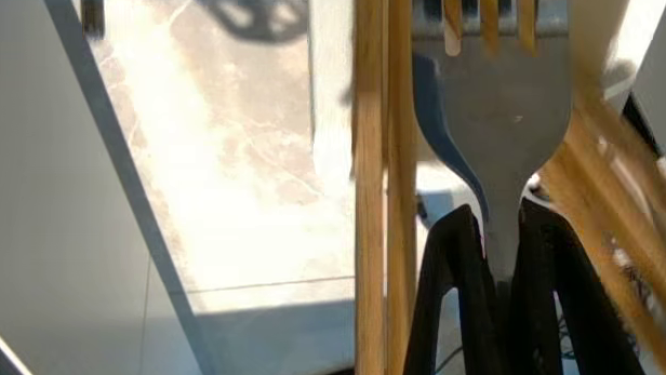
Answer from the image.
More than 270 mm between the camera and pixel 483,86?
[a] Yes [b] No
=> b
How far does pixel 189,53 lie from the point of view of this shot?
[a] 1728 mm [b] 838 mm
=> b
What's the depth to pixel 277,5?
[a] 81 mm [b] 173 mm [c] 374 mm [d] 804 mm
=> d
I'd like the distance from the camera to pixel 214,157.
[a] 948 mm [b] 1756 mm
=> a
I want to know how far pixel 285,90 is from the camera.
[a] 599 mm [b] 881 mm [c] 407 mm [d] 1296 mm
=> b
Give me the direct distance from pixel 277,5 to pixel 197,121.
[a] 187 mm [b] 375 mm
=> a
